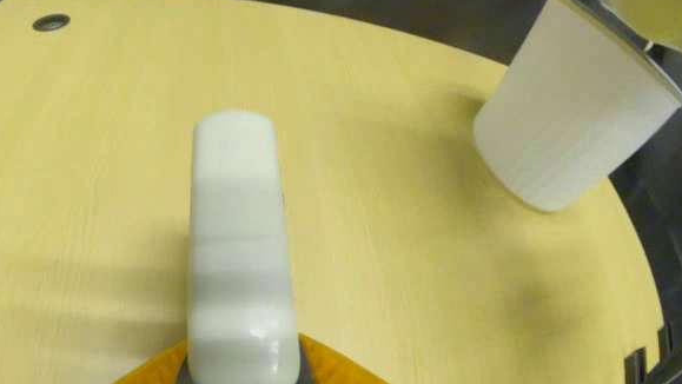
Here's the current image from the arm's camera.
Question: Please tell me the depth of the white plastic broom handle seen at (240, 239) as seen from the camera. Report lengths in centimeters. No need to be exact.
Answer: 13

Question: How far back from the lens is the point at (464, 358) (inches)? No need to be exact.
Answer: 14

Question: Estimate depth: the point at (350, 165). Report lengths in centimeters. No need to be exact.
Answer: 45

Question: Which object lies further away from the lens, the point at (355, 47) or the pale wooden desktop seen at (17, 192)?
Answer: point at (355, 47)

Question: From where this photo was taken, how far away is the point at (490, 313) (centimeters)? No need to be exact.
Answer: 39

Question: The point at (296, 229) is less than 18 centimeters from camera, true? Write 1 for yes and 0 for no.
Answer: 0

